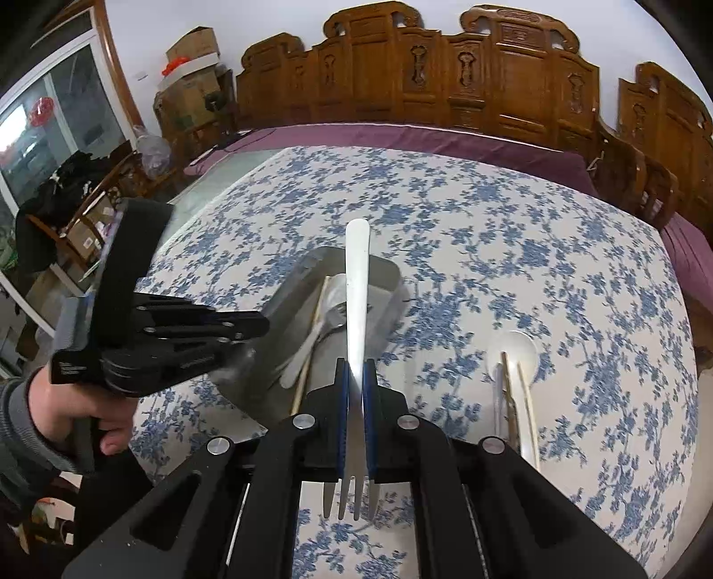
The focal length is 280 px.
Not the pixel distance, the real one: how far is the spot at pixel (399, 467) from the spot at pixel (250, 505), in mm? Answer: About 41 mm.
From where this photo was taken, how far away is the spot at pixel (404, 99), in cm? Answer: About 100.2 cm.
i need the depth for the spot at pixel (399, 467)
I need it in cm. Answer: About 6.6 cm.
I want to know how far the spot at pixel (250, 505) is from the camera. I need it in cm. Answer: About 4.5 cm.
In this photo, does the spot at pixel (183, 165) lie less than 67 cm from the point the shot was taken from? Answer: No.
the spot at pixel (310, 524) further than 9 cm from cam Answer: Yes.
